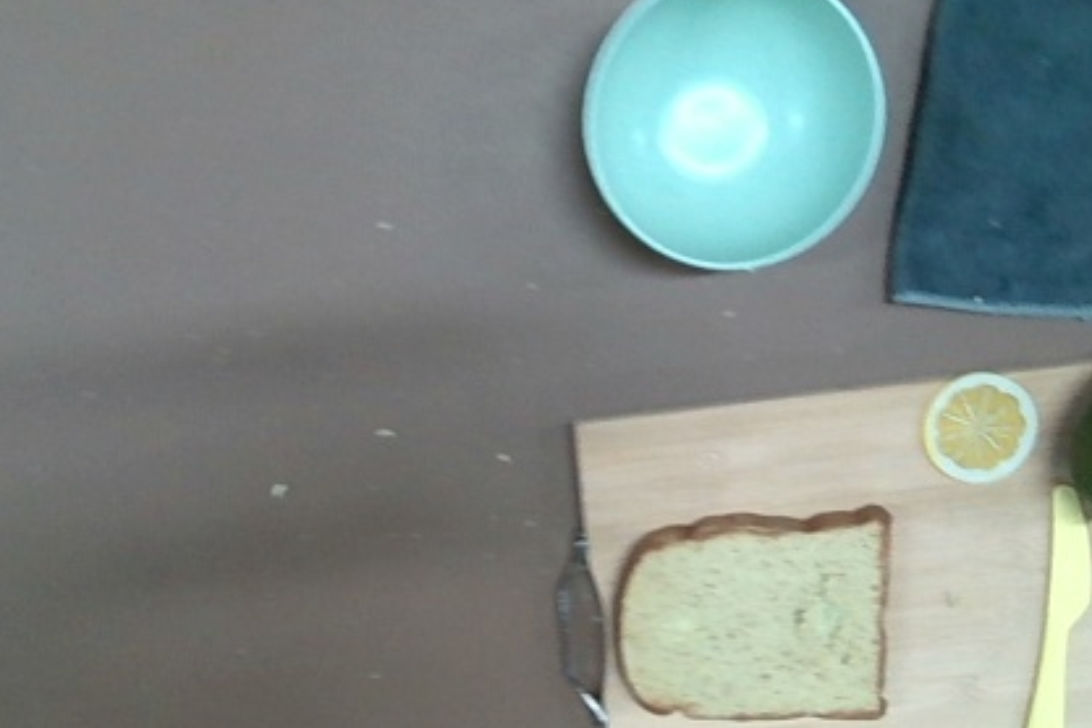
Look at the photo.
I'm wondering whether the slice at <750, 611> is less wide than 20 centimeters.
Answer:
Yep.
Could you estimate how far the slice at <750, 611> is from the camera?
Answer:
Its depth is about 54.5 centimeters.
Camera distance of the cutting board at <836, 451>?
Answer:
About 52.6 centimeters from the camera.
distance camera the blue bowl at <737, 92>
Answer:
Depth: 48.7 centimeters.
Please give distance of the slice at <750, 611> from the blue bowl at <737, 92>.
Answer:
That's roughly 26.7 centimeters.
